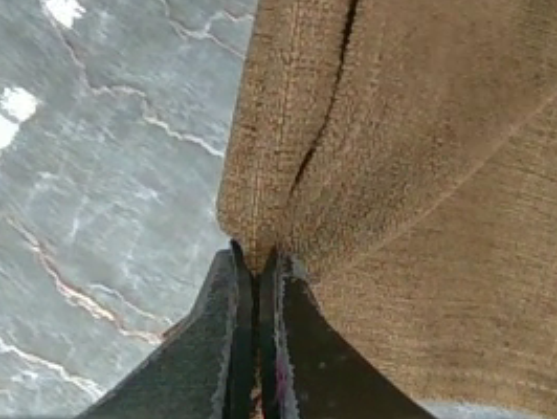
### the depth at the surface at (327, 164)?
~17.2 cm

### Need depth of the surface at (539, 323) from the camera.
~21.7 cm

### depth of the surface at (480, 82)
~19.2 cm

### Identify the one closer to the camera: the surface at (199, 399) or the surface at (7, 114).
the surface at (199, 399)

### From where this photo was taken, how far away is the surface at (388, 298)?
~21.3 cm

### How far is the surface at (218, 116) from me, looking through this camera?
~21.3 cm

